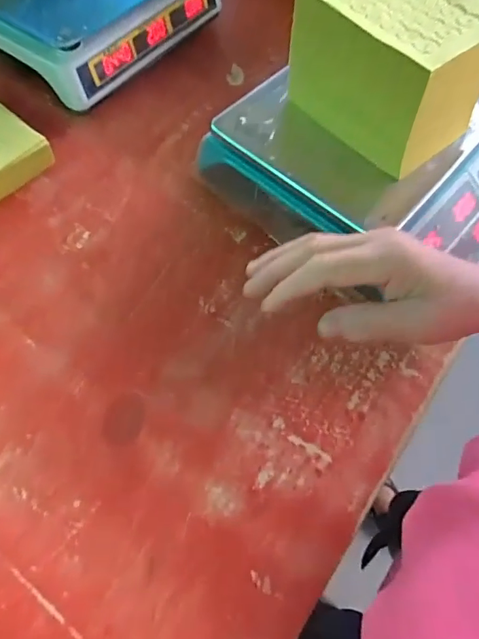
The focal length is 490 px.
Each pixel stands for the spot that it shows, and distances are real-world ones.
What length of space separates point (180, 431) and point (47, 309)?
19.4 centimetres

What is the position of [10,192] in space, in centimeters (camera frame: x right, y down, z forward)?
(-27.7, -15.3, 57.8)

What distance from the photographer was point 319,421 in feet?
1.62

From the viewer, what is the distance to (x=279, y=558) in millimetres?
436

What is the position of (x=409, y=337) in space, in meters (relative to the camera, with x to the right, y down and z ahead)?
(0.104, 0.010, 0.309)

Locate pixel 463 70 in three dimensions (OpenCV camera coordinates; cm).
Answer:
(20.2, -22.5, 44.0)

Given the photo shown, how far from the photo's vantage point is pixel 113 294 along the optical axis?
1.751ft

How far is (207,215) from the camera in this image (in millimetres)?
590

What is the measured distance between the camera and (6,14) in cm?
56.7

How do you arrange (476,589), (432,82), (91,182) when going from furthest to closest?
(91,182) > (432,82) > (476,589)

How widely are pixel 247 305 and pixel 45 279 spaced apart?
22.4 centimetres

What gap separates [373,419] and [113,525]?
0.26 m

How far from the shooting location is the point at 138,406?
48.2 centimetres

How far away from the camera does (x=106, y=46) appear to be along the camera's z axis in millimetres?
605

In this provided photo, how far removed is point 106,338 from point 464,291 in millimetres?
346

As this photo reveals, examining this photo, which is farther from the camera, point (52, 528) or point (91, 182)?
point (91, 182)

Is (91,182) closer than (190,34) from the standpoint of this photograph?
Yes

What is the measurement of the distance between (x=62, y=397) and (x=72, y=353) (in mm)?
44

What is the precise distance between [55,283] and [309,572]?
375 mm

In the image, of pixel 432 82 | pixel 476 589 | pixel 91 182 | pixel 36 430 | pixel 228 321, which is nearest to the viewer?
pixel 476 589

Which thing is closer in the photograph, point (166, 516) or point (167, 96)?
point (166, 516)

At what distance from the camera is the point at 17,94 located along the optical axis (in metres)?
0.64

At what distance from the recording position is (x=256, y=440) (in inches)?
18.93
